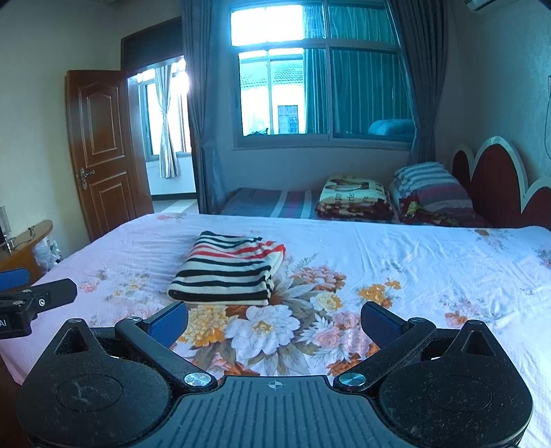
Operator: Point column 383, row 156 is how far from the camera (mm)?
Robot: 2054 mm
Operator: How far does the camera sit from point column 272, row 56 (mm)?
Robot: 2027 mm
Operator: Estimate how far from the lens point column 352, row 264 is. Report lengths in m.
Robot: 0.573 m
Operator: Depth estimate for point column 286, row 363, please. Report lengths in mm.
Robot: 321 mm
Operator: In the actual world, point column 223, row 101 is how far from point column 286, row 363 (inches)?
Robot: 86.3 in
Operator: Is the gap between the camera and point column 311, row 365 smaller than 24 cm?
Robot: no
